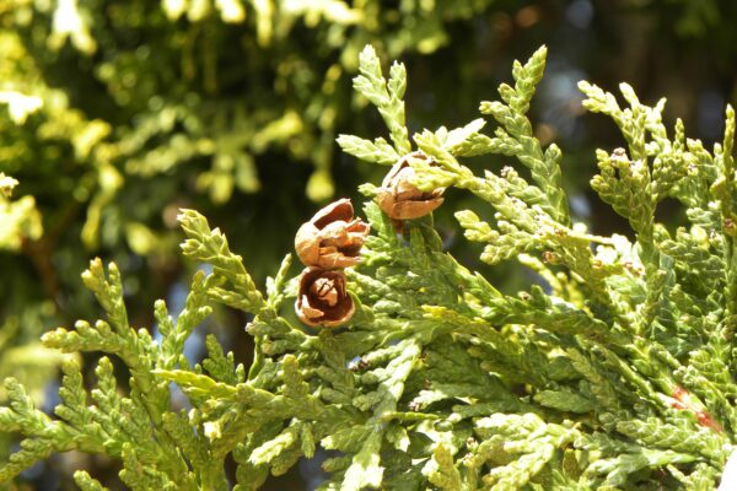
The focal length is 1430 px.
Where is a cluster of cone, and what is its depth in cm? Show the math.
Position in the image: (347, 243)
Edges: (295, 309), (424, 155)
Apparent size = sqrt((424 - 295)**2 + (309 - 155)**2) = 201 px
Physical size ~ 2.5 cm
Distance = focal length * physical size / apparent size = 1430 * 2.5 / 201 = 17.8 cm
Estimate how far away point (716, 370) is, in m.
0.18
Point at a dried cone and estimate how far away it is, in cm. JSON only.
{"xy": [332, 237], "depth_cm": 17.5}
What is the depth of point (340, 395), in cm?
18.0
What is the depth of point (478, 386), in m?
0.18
